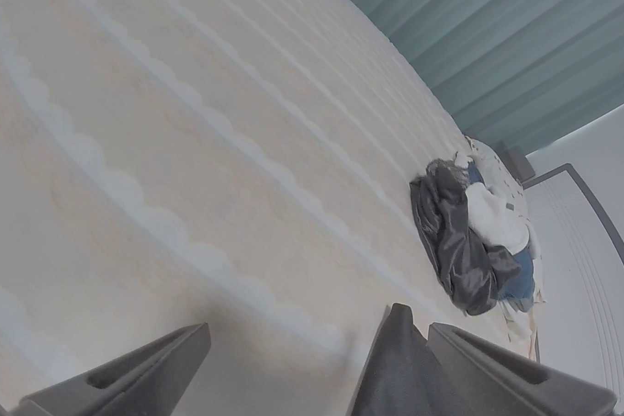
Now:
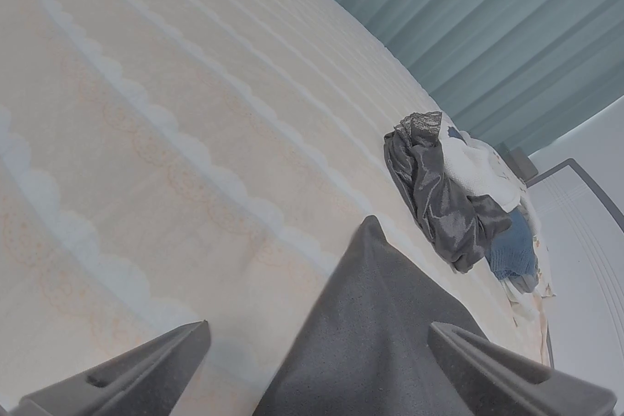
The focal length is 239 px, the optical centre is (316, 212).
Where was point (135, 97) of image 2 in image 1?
[172, 236]
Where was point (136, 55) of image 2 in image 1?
[152, 153]
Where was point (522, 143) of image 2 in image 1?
[520, 142]
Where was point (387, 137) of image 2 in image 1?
[413, 184]
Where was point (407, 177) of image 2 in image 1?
[433, 233]
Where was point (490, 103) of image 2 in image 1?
[492, 101]
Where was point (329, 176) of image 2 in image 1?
[374, 267]
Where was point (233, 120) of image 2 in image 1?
[285, 234]
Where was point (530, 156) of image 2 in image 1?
[528, 156]
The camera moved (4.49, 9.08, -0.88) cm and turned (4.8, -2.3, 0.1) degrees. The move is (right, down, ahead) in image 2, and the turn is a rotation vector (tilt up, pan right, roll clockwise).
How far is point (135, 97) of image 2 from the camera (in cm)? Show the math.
Match in image 1: (172, 236)
Lens distortion: too large to triangulate
Depth ~ 11.5 cm
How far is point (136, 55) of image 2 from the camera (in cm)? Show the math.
Match in image 1: (152, 153)
Lens distortion: too large to triangulate
Depth ~ 12.5 cm
